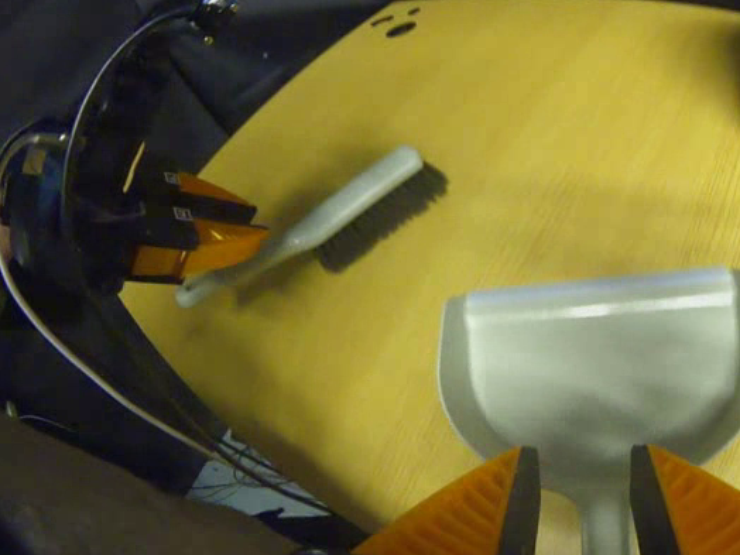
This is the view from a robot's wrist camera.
> What's the distance to the dustpan at (605,365) from the camera position? In centimetres, please. Just the number.
24.2
> Is the camera more than 12 centimeters away from the surface at (709,106)? (Y/N)
Y.
> need distance the dustpan at (605,365) to the surface at (567,19)
In centimetres, please. Just the number.
54.1
> At what distance from the camera does the surface at (657,266) appear? In centimetres, please. Just the number.
26.7
> I'd like to know the distance between the surface at (213,389) and the surface at (709,106). In centimetres, please. Just the number.
57.4
> From this vantage point, how far off is the surface at (213,389)? In centimetres, please. Just the number.
42.9
> Now determine: the surface at (733,349) or the surface at (567,19), which is farther from the camera?
surface at (567,19)
